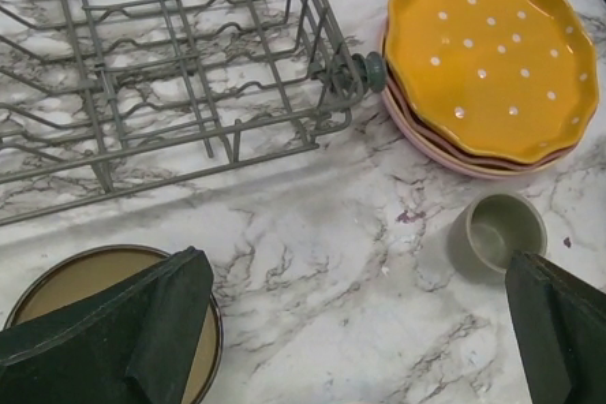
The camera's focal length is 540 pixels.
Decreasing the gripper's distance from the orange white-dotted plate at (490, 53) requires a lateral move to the right.
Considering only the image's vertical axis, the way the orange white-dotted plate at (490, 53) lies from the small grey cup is up.
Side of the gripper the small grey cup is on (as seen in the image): right
